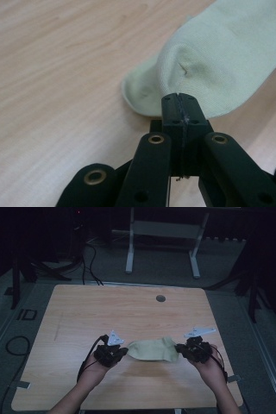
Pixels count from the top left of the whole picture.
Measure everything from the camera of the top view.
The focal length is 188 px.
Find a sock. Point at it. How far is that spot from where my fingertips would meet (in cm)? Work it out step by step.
Where the fingertips would meet: pixel (175, 116), depth ≈ 11.4 cm
Sock: pixel (230, 52), depth ≈ 14.4 cm
Ahead = object depth - fingertip depth = 14.4 - 11.4 = 3.0 cm
Right of the fingertips ≈ 4.5 cm
Down from the fingertips ≈ -4.7 cm
Total distance = √(ahead² + right² + down²) = √(3.0² + 4.5² + (-4.7)²) = 7.2 cm
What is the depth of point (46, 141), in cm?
18.4
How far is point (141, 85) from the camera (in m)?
0.217
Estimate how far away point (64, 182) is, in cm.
16.8
